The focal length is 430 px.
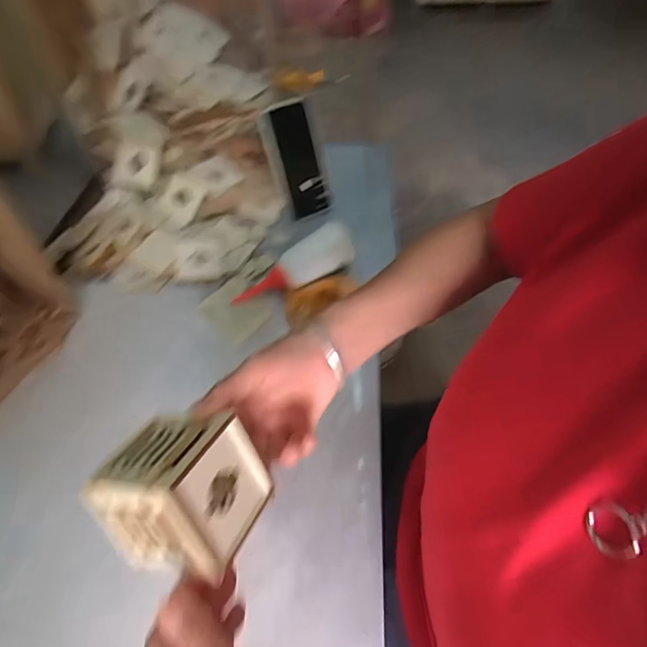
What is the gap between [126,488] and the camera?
24.0cm

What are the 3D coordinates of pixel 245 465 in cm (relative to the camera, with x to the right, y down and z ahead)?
(-5.2, 9.2, 28.1)

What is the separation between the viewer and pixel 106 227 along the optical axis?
0.608 metres

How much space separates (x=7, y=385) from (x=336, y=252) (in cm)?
42.4

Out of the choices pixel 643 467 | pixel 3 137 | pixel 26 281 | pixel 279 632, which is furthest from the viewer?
pixel 3 137

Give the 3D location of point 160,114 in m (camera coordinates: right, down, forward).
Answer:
(-0.255, -0.327, 0.639)

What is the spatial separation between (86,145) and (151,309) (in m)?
0.281

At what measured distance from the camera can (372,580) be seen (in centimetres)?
37.9

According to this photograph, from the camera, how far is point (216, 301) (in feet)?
1.783

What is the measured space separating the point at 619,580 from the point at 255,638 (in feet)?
0.907

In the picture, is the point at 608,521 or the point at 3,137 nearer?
the point at 608,521

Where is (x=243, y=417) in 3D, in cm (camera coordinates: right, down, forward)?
(-6.5, 7.4, 34.0)

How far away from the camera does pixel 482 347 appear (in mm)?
313

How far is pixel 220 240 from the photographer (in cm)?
61.3

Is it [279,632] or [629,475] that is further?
[279,632]

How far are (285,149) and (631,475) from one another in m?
1.059

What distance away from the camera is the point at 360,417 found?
45.1 centimetres

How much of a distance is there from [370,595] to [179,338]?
33.8 cm

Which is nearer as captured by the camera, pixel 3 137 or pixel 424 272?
pixel 424 272

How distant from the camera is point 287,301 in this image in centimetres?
55.7

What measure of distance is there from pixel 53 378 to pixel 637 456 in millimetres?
553

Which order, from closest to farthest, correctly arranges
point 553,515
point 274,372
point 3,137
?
point 553,515 → point 274,372 → point 3,137

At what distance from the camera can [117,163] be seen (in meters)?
0.633
